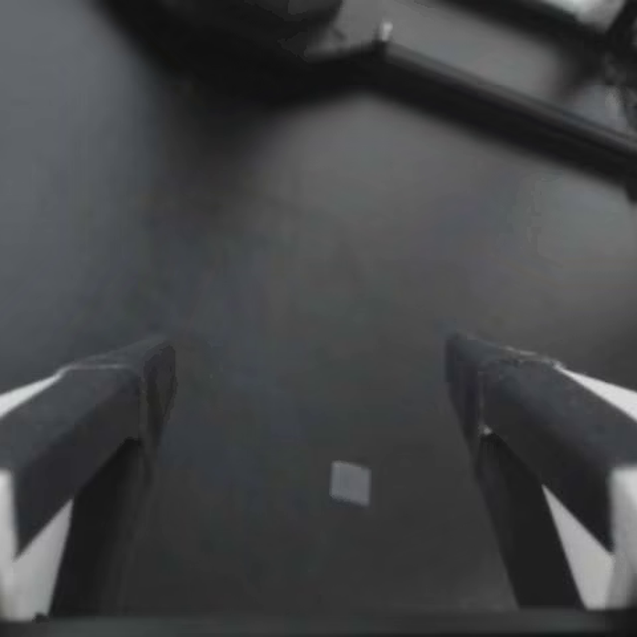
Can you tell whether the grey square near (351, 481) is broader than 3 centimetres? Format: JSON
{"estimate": false}

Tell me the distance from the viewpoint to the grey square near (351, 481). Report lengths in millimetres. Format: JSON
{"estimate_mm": 392}

